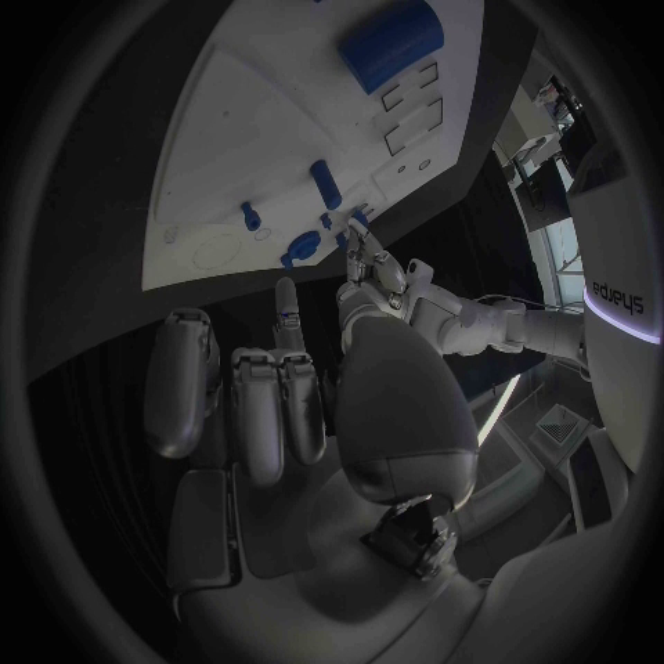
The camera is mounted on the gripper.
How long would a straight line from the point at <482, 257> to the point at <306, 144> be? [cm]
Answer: ~148.6cm
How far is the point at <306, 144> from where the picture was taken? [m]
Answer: ~0.121m
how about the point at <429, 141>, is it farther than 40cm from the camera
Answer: No
